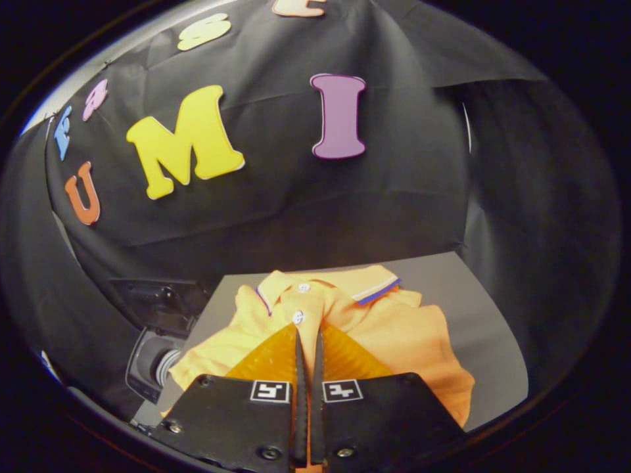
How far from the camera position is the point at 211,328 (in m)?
0.246

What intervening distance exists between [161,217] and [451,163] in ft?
2.995

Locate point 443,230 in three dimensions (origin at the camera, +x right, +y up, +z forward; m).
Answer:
(0.384, 0.022, 0.552)

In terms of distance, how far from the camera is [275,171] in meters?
0.540

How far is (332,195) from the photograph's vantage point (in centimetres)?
59.2

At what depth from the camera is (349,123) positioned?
1.548 feet

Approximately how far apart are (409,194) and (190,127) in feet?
2.143

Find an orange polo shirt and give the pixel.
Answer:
[397,335]

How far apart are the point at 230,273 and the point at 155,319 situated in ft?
1.196

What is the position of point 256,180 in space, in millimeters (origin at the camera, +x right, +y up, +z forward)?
(-163, 176, 550)

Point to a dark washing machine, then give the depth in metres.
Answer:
(158, 305), 0.357 metres

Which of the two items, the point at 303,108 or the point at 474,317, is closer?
the point at 474,317

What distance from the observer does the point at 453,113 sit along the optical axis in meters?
0.362

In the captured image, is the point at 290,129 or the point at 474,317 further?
the point at 290,129

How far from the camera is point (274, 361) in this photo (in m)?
0.088

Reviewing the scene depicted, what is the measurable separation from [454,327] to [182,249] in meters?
0.805

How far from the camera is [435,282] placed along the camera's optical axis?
0.241 metres

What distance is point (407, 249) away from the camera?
2.082 ft

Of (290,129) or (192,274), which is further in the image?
(192,274)
